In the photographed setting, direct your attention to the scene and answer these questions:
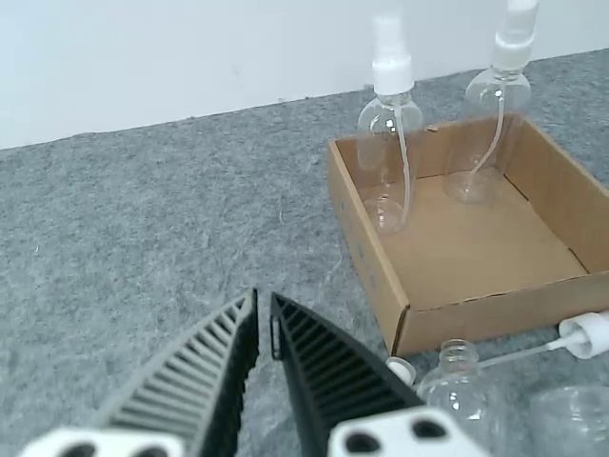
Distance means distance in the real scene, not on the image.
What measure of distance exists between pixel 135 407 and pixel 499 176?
14.45 inches

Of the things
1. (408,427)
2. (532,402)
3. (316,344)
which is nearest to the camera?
(408,427)

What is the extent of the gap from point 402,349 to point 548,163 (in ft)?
0.694

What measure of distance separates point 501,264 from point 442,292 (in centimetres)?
5.7

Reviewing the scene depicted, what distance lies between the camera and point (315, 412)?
0.086 meters

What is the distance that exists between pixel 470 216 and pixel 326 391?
323 mm

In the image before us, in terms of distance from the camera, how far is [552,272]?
326 mm

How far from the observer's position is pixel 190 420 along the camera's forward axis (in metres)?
0.082

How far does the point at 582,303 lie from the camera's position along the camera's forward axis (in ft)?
0.864

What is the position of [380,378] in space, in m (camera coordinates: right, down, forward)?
(0.017, 0.032, 0.093)

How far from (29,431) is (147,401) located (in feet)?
0.759

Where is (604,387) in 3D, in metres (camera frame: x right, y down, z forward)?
(0.170, 0.087, 0.240)

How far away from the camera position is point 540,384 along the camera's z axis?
24.9 cm

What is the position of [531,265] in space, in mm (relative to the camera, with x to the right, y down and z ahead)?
(177, 25, 333)

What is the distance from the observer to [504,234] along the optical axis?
0.358 meters

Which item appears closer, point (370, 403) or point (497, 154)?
point (370, 403)

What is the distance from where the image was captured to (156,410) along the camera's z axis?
0.085 metres

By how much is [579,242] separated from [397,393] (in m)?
0.306

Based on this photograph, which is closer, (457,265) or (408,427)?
(408,427)

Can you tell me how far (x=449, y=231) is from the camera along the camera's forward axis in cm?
36.7

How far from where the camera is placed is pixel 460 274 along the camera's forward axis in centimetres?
33.4

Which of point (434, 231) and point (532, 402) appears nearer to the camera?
point (532, 402)

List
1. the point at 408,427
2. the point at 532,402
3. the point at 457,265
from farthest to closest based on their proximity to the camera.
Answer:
the point at 457,265 > the point at 532,402 > the point at 408,427
